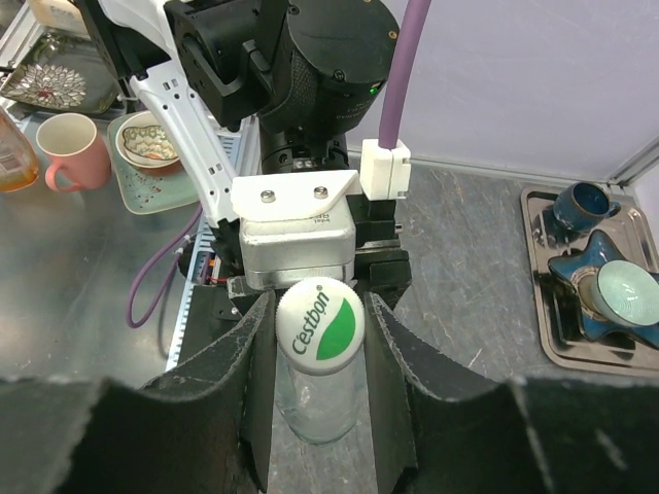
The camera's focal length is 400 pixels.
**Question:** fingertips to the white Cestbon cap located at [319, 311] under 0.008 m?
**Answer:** No

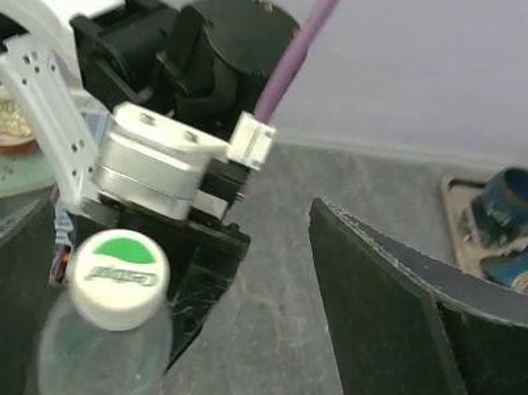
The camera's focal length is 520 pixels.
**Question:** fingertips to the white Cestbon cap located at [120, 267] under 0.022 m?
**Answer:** No

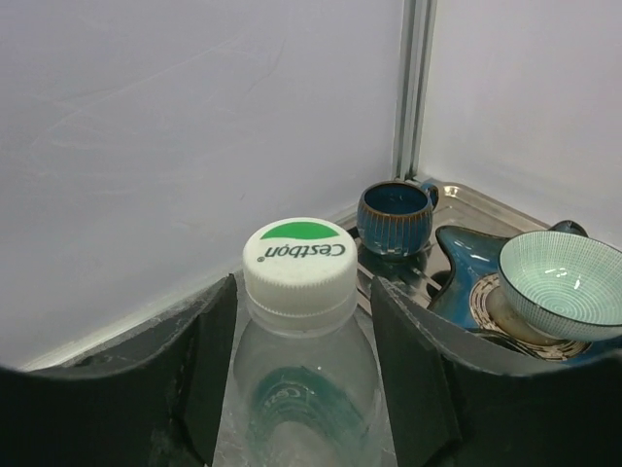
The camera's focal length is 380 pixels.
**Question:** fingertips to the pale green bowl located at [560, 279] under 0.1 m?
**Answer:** No

